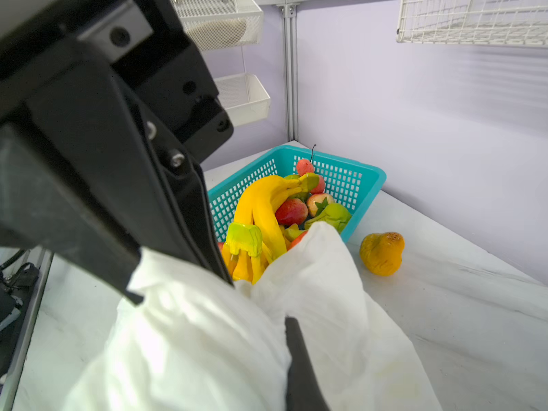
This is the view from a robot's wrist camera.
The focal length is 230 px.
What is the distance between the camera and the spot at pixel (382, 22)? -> approximately 44.7 cm
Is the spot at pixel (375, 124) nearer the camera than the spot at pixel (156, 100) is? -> no
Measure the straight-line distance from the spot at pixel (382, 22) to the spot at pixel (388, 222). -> approximately 38.0 cm
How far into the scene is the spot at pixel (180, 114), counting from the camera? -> approximately 10.5 cm
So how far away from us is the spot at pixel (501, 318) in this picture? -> approximately 32.0 cm
